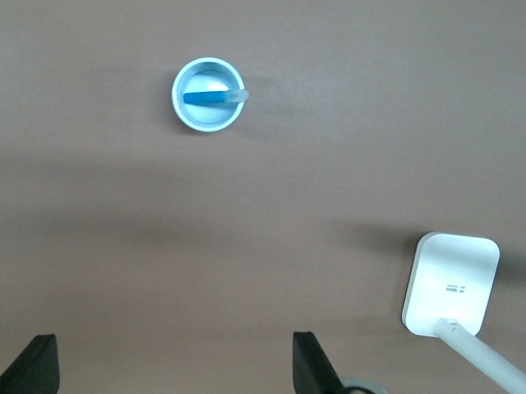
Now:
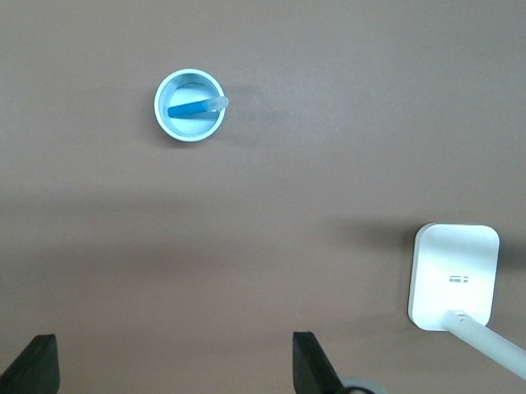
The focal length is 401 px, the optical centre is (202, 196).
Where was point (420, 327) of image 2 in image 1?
[411, 331]
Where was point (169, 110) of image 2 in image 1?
[186, 95]
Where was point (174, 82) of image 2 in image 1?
[193, 69]
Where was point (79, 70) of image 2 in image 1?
[96, 47]
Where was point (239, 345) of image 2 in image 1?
[233, 334]
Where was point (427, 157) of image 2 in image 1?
[438, 166]
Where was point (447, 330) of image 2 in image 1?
[438, 336]
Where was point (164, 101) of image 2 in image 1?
[182, 87]
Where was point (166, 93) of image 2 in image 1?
[185, 79]
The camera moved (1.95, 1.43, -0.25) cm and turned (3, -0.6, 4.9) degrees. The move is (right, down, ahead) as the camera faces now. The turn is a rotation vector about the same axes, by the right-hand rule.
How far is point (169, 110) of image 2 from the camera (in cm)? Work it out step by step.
Same point in image 1: (186, 95)
Lens distortion: small
Without the rotation = (186, 95) rotated by (-3, 0.6, -4.9) degrees = (183, 119)
Parallax in x = 183 − 169 = 14 px
Pixels from centre = 183 − 202 = -19 px
Depth = (focal length × move right − pixels from centre × move ahead) / parallax = (401 × 1.95 − (-19) × (-0.25)) / 14 = (781.95 − 4.75) / 14 = 777.2 / 14 = 55.5 cm
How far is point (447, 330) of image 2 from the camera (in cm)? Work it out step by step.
Same point in image 1: (438, 336)
Lens distortion: small
Without the rotation = (438, 336) rotated by (-3, 0.6, -4.9) degrees = (461, 339)
Parallax in x = 461 − 447 = 14 px
Pixels from centre = 461 − 202 = 259 px
Depth = (focal length × move right − pixels from centre × move ahead) / parallax = (401 × 1.95 − 259 × (-0.25)) / 14 = (781.95 − (-64.75)) / 14 = 846.7 / 14 = 60.5 cm
